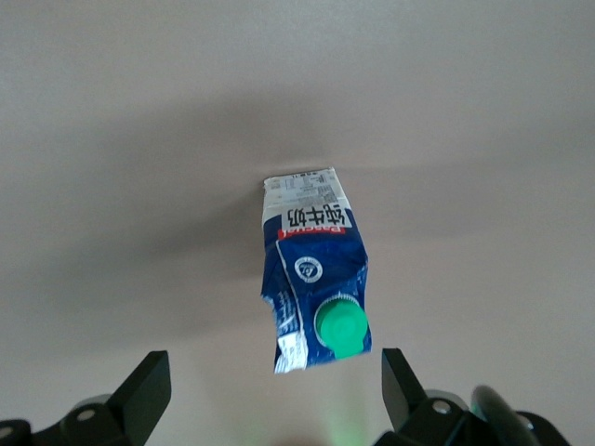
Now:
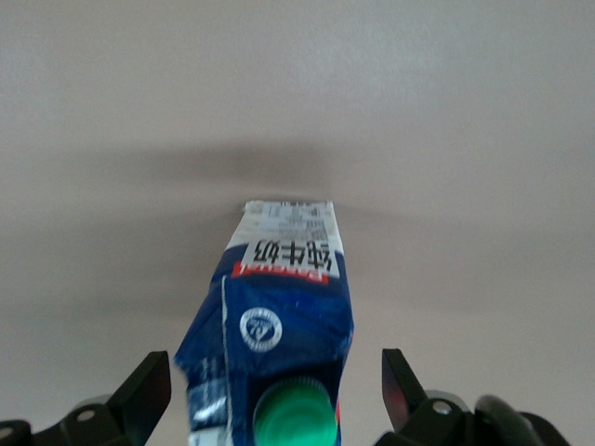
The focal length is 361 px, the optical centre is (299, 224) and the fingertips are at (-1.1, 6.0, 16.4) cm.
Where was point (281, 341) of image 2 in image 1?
[323, 274]
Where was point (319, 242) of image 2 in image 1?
[332, 204]
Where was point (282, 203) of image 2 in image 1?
[293, 176]
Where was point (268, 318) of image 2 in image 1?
[311, 262]
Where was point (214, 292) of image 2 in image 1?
[271, 252]
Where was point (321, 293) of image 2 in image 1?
[342, 240]
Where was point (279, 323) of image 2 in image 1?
[319, 264]
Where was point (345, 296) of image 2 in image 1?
[358, 239]
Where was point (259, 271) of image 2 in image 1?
[297, 233]
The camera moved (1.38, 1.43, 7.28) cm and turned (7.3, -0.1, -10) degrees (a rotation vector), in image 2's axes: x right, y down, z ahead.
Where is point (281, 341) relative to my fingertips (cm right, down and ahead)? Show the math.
In image 1: (323, 274)
Lens distortion: small
With the camera's turn undone = (323, 274) rotated by (-7.3, 0.1, 10) degrees = (311, 325)
Disparity in x = 311 − 281 = 30 px
Pixels from centre = 311 − 299 = 12 px
Depth = (focal length × move right − pixels from centre × move ahead) / disparity = (361 × 1.38 − 12 × 7.28) / 30 = (498.18 − 87.36) / 30 = 410.82 / 30 = 13.7 cm
Right of the camera = (x − centre x) × depth / focal length = (281 − 299) × 13.7 / 361 = -0.7 cm
Down from the camera = (y − centre y) × depth / focal length = (341 − 224) × 13.7 / 361 = 4.4 cm
From the fingertips = (right, down, depth) − fingertips = (-0.7, 4.4, 13.7) − (-1.1, 6.0, 16.4) = (0.4, -1.6, -2.7) cm
If I closed now, would that point be between the fingertips? maybe
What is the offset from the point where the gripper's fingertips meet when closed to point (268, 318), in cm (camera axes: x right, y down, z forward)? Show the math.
In image 1: (311, 262)
Lens distortion: small
With the camera's turn undone = (311, 262) rotated by (-7.3, 0.1, 10) degrees = (301, 311)
Disparity in x = 301 − 268 = 33 px
Pixels from centre = 301 − 299 = 2 px
Depth = (focal length × move right − pixels from centre × move ahead) / disparity = (361 × 1.38 − 2 × 7.28) / 33 = (498.18 − 14.56) / 33 = 483.62 / 33 = 14.7 cm
Right of the camera = (x − centre x) × depth / focal length = (268 − 299) × 14.7 / 361 = -1.3 cm
Down from the camera = (y − centre y) × depth / focal length = (318 − 224) × 14.7 / 361 = 3.8 cm
From the fingertips = (right, down, depth) − fingertips = (-1.3, 3.8, 14.7) − (-1.1, 6.0, 16.4) = (-0.2, -2.2, -1.7) cm
If I closed now, would that point be between the fingertips? no
